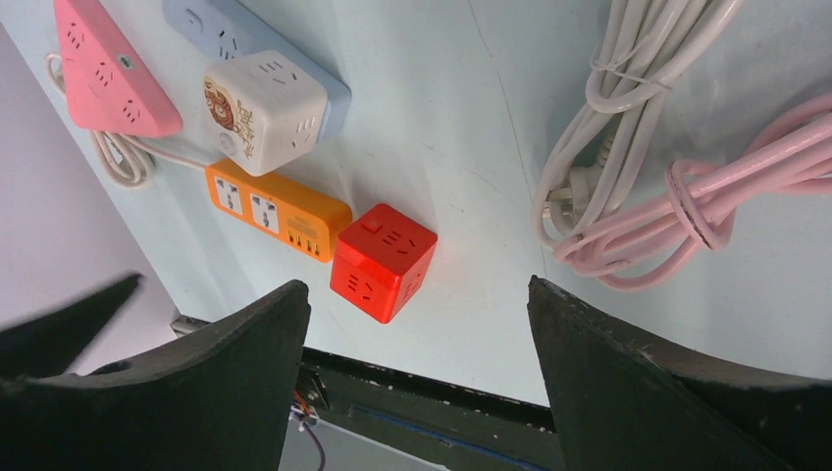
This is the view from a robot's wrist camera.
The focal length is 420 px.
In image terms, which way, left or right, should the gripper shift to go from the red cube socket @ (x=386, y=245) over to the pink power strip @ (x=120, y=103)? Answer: left
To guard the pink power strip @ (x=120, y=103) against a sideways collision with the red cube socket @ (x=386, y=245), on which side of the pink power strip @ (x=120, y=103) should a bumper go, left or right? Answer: right
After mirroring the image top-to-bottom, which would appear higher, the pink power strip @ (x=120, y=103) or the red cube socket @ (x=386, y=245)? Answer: the red cube socket
